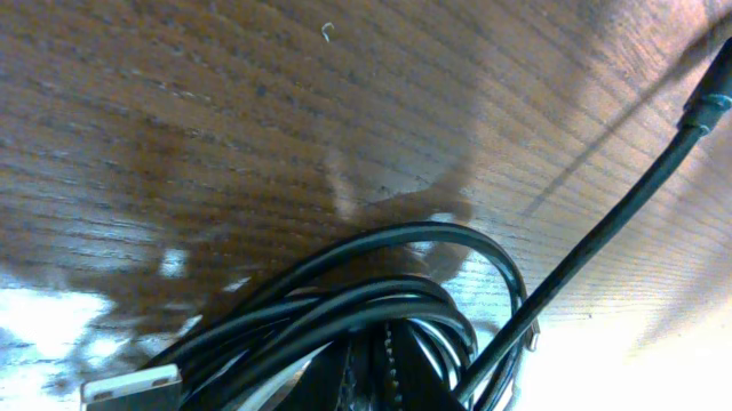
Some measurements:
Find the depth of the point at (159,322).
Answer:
About 7.3 centimetres.
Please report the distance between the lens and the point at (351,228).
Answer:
It's about 8.0 centimetres away.
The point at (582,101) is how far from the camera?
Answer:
Somewhere near 8.5 centimetres.
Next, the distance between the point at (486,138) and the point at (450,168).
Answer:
Around 1.0 centimetres, point to point.
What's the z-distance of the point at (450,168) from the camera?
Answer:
I'd estimate 8.1 centimetres.
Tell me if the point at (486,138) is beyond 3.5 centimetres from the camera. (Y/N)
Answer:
Y
